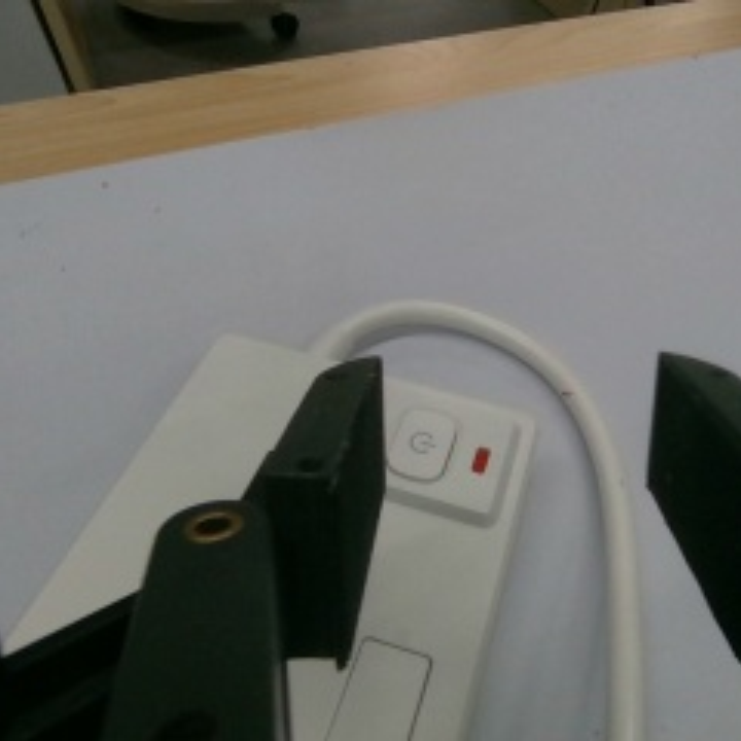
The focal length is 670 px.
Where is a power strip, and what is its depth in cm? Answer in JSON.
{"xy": [430, 538], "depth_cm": 14.2}
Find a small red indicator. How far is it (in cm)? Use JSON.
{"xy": [480, 458], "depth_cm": 15.3}
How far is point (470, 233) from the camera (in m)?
0.24
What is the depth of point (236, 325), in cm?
20.8
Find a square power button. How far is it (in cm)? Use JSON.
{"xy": [421, 436], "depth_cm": 15.5}
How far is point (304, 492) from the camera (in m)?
0.07
